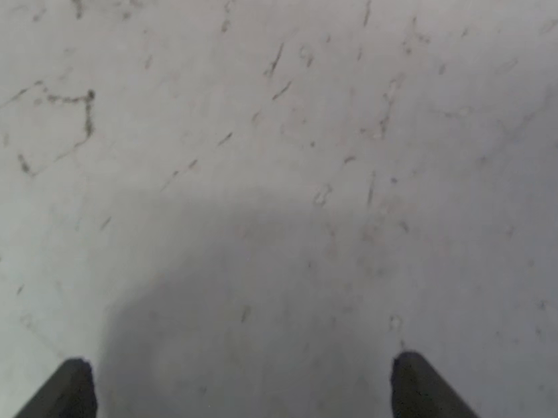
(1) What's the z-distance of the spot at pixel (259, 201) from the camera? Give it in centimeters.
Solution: ~11.1 cm
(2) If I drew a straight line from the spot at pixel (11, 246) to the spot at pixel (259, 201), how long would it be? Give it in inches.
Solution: ~2.4 in
